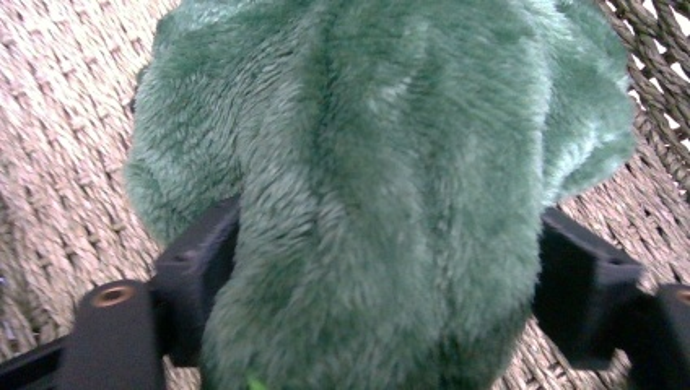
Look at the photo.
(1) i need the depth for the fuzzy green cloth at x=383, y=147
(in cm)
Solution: 7.4 cm
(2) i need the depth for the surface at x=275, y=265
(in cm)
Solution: 7.2 cm
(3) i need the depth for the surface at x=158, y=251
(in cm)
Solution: 14.3 cm
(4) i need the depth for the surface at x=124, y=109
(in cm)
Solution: 15.4 cm
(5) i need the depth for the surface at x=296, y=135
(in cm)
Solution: 7.8 cm
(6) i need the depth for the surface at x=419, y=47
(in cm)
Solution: 7.9 cm
